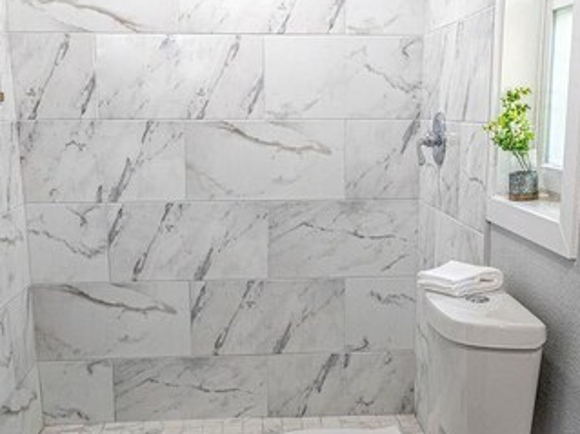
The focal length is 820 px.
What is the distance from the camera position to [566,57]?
2114 millimetres

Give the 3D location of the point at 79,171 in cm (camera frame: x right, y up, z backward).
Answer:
(-81, 17, -322)

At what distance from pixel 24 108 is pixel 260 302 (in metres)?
1.17

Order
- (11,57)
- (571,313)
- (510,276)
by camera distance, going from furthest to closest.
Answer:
(11,57) > (510,276) > (571,313)

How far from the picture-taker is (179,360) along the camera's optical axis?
3362 mm

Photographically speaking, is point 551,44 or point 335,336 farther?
point 335,336

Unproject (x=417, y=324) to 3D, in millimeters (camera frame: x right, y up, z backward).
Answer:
(522, -439, -3334)

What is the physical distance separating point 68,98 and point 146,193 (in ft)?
1.48

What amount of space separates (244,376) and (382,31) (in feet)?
4.87

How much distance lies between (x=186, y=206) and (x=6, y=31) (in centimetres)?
90

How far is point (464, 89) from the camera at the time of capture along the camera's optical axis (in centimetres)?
262

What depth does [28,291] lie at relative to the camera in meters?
3.23

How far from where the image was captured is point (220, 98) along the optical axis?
321cm

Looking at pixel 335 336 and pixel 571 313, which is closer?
pixel 571 313

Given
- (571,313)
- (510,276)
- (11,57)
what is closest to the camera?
(571,313)

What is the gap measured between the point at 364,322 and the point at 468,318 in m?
1.65

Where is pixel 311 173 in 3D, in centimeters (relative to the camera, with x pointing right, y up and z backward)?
(9, 17, -327)

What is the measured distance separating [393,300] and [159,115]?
1.19 metres

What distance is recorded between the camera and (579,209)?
1.66m

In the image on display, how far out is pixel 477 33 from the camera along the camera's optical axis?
2.48 m

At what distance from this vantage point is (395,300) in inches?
133

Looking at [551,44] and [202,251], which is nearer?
[551,44]

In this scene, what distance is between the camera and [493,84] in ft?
7.49
